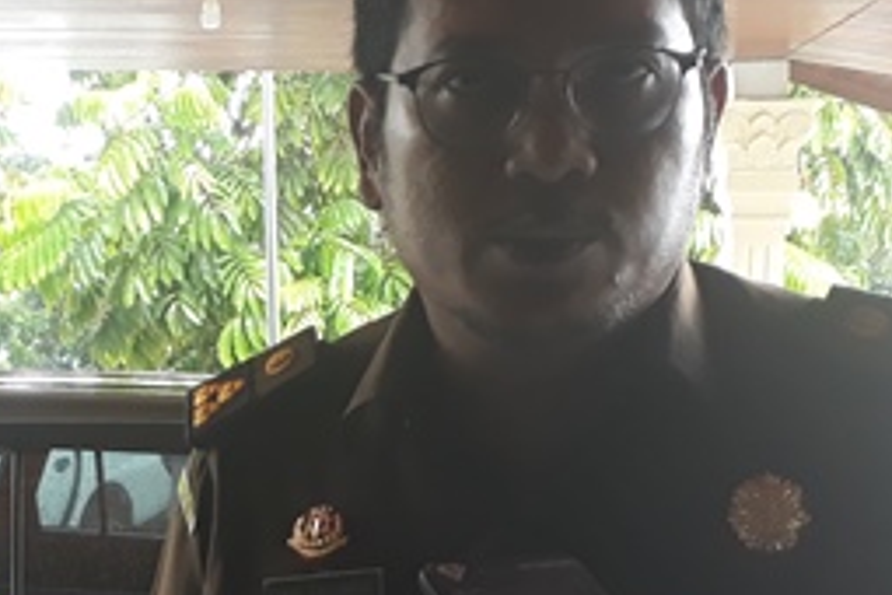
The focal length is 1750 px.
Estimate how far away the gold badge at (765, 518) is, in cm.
79.0
